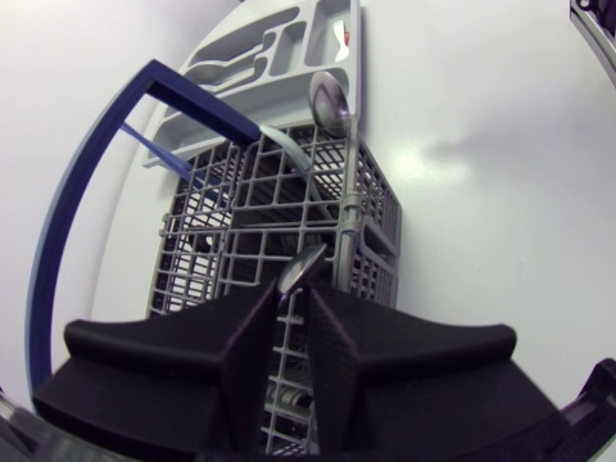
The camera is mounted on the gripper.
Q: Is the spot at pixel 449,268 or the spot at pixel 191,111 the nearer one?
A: the spot at pixel 191,111
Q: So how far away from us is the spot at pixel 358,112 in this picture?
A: approximately 26.4 centimeters
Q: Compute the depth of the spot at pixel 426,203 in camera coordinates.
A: approximately 23.2 centimeters
